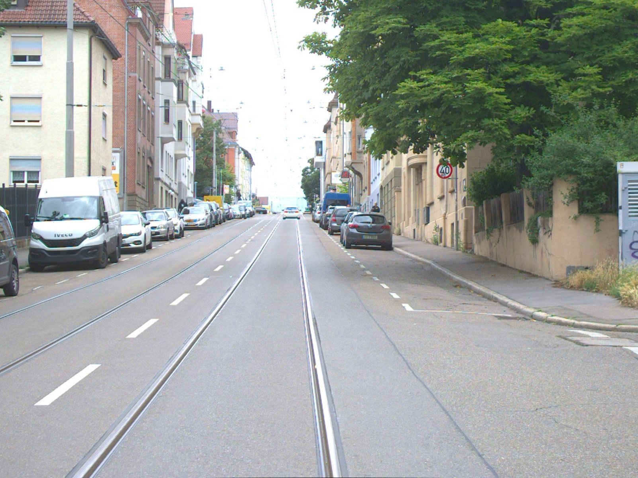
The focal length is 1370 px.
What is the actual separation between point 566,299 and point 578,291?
6.77 ft

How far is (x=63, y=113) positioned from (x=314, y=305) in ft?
138

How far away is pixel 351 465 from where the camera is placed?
858cm

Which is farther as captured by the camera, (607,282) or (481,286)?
(481,286)

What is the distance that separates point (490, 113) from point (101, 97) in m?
36.0

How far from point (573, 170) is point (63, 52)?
3927cm

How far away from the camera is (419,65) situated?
105 feet

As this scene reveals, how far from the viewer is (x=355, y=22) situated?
109 ft

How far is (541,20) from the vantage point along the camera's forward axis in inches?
1325

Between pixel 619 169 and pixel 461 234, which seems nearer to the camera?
pixel 619 169

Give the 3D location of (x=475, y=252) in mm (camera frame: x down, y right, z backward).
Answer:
(409, 4891, -42649)

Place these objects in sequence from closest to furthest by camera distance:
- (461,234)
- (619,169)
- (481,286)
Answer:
1. (619,169)
2. (481,286)
3. (461,234)

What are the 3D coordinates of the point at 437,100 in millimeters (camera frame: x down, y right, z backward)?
(-3080, 2654, -30625)

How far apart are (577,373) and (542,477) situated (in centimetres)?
560

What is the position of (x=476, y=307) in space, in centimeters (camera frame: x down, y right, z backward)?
(119, 277, -2398)

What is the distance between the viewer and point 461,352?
15.6 meters

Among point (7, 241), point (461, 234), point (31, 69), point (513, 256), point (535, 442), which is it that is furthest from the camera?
point (31, 69)

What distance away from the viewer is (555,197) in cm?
3067

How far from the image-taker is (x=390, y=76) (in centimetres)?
3558

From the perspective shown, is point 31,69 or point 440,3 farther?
point 31,69

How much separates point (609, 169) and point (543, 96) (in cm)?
467

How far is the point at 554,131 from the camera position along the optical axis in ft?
110

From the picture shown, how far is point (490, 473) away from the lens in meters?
8.30
